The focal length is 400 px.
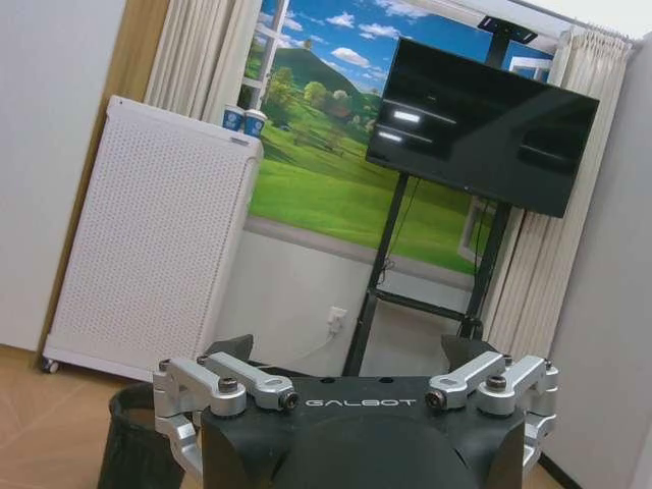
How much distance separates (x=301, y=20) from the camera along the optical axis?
6.366 feet

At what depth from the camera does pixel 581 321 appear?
189.7 cm

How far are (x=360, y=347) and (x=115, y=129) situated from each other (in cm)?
131.3

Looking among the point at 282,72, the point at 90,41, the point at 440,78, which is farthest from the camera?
the point at 282,72

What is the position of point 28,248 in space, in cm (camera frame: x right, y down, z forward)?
(-108.0, -1.6, 144.3)

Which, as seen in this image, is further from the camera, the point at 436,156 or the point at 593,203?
the point at 593,203

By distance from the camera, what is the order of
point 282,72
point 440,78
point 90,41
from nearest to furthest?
point 90,41
point 440,78
point 282,72

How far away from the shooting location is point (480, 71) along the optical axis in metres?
1.764

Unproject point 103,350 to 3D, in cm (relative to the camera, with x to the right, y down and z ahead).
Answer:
(-84.1, 37.1, 150.6)

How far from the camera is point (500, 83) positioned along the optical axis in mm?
1773

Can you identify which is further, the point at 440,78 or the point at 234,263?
the point at 234,263

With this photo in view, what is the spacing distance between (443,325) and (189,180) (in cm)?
143.6

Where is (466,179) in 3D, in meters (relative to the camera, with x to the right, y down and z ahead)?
(0.626, -0.327, 1.806)

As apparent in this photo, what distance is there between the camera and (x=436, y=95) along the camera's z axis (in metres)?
1.766

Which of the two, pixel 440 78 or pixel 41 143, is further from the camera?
pixel 440 78

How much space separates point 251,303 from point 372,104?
3.822 ft

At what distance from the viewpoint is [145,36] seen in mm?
1620

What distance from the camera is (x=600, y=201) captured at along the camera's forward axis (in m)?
1.978

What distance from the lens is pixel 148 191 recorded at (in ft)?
4.841

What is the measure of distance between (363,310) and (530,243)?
88.9 cm

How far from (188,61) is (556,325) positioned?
2174mm

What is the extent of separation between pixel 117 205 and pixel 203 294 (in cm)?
45.3

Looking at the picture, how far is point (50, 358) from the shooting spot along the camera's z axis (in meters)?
1.491
